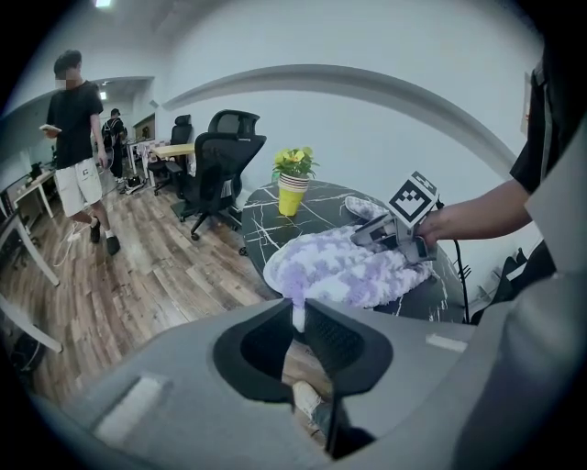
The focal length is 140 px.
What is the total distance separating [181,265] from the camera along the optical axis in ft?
2.865

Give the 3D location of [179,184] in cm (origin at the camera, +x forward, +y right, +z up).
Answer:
(89.7, -94.2, 37.9)

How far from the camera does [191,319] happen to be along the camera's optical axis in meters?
0.620

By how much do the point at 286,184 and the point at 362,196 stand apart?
1.820 feet

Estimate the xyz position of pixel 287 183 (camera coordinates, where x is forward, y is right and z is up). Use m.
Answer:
(0.301, -0.019, 0.107)

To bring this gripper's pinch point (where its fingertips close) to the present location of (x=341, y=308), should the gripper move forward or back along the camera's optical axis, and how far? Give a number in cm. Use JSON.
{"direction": "back", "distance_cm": 2.2}

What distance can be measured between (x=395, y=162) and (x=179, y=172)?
157.7 cm

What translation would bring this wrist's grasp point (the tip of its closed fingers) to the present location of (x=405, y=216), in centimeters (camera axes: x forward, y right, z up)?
(8.6, 17.5, 7.8)

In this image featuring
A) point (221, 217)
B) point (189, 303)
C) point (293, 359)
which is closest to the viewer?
point (293, 359)

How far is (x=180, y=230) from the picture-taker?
114.8cm

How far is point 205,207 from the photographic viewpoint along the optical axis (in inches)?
39.40

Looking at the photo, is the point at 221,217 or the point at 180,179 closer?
the point at 180,179

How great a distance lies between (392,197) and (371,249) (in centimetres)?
12.4

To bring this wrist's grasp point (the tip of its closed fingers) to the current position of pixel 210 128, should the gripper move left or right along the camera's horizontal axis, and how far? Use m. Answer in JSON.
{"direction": "left", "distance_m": 0.484}

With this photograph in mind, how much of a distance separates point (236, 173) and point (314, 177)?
641mm

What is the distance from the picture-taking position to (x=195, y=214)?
1326 millimetres

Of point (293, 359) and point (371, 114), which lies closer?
point (293, 359)

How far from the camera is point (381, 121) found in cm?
71.4

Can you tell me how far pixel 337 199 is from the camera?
21.93 inches

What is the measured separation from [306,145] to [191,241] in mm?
1308

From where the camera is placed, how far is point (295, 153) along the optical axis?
30.0 centimetres

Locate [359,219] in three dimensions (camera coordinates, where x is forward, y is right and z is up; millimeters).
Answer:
(443, 213, 37)

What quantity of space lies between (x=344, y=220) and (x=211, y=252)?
42.60 inches

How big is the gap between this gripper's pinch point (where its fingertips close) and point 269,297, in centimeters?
87.8

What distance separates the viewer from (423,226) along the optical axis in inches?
7.81

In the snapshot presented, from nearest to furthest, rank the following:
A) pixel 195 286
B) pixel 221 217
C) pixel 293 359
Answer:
pixel 293 359
pixel 195 286
pixel 221 217

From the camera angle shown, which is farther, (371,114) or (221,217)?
(221,217)
